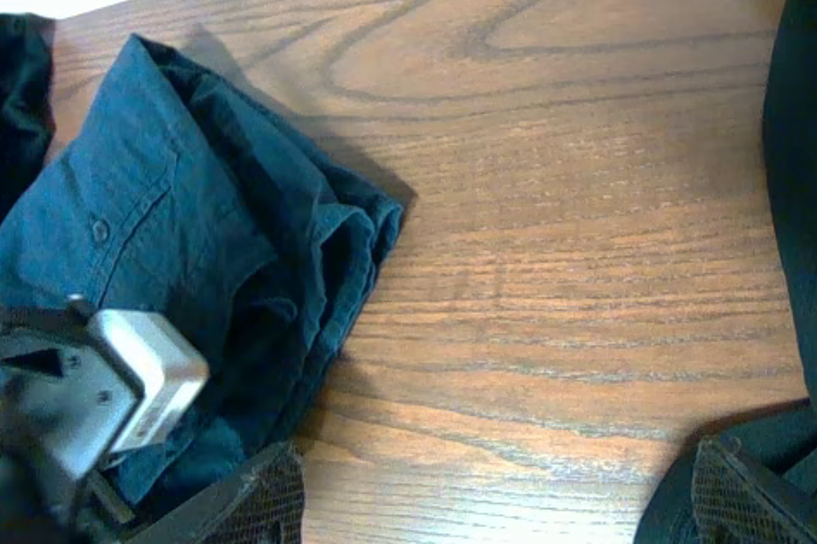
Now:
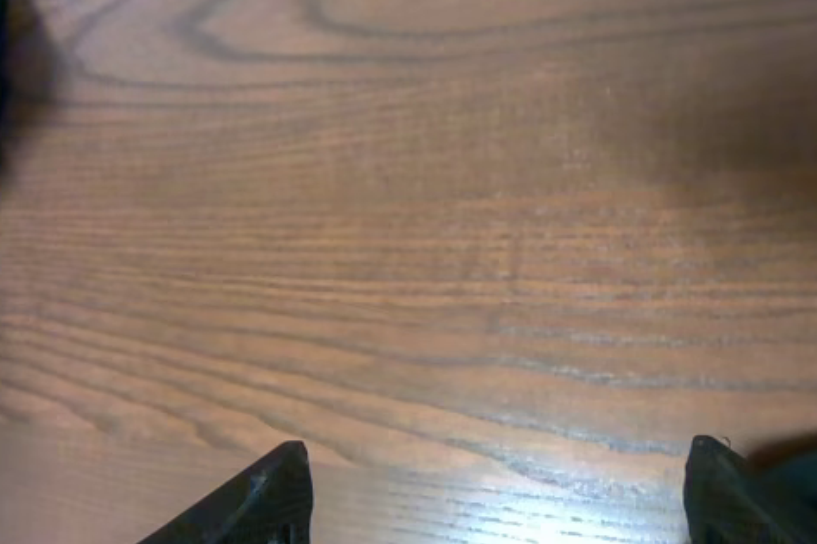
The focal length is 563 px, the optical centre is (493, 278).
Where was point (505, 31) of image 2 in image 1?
[487, 97]
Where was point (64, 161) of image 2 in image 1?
hidden
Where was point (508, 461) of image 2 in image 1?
[496, 451]
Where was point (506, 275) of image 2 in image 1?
[492, 294]
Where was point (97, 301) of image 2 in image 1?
hidden
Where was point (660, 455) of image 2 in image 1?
[620, 437]
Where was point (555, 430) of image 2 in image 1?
[534, 422]
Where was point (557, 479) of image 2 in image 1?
[537, 463]
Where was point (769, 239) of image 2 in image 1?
[701, 258]
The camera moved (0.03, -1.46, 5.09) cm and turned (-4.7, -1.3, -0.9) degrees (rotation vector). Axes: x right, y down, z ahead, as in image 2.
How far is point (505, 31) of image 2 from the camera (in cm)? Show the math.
In image 1: (487, 97)
Lens distortion: small
Without the rotation = (487, 97) rotated by (4.7, 1.3, 0.9) degrees = (503, 45)
Shift in y = 45 - 31 = 14 px
Pixels from centre = 45 - 278 = -233 px
Depth = (focal length * move down - pixels from centre * move ahead) / shift = (563 * (-1.46) - (-233) * 5.09) / 14 = (-821.98 - (-1185.97)) / 14 = 363.99 / 14 = 26.0 cm
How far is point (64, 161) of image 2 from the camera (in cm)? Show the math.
In image 1: hidden, so can't triangulate
Depth: about 36.8 cm
